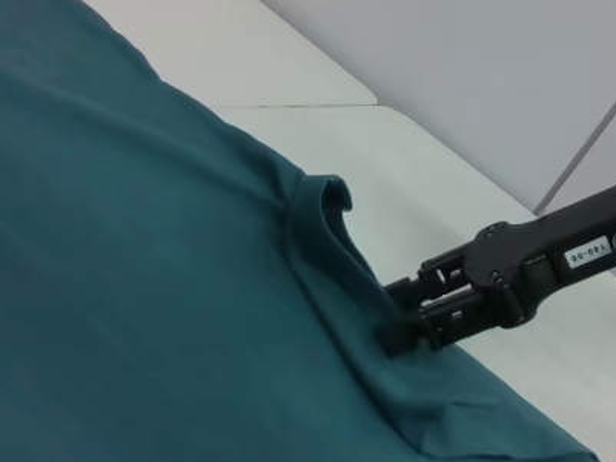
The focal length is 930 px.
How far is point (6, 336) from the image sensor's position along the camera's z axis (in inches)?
14.01

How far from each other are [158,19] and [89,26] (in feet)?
0.36

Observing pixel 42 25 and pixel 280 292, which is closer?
pixel 280 292

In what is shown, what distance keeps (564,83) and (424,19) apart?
0.15m

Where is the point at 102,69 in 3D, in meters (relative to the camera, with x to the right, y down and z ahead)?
(-0.132, -0.103, 0.612)

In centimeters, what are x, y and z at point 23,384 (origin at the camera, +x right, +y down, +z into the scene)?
(-10.2, 5.5, 33.9)

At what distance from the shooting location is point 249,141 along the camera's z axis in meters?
0.62

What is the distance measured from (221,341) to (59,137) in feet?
0.53

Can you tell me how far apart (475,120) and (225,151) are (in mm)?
347

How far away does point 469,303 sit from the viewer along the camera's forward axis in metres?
0.47

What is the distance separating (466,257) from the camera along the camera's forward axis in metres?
0.49

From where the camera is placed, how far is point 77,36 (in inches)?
25.20

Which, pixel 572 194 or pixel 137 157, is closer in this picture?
pixel 137 157

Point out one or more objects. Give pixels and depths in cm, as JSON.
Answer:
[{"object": "cloth", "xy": [369, 356], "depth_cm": 47.7}]

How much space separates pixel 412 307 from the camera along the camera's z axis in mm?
502

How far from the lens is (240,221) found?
534mm

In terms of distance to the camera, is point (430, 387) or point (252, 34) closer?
point (430, 387)

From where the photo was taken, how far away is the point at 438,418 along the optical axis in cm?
45.8
